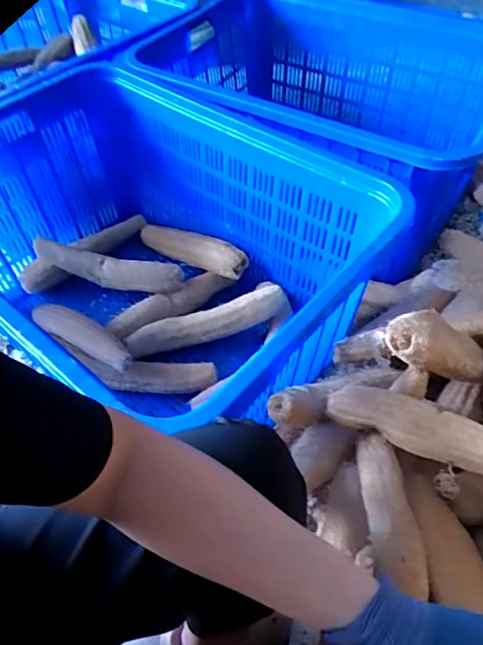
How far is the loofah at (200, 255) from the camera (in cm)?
115.4
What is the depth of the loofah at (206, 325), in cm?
100.5
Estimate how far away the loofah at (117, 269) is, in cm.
110.5
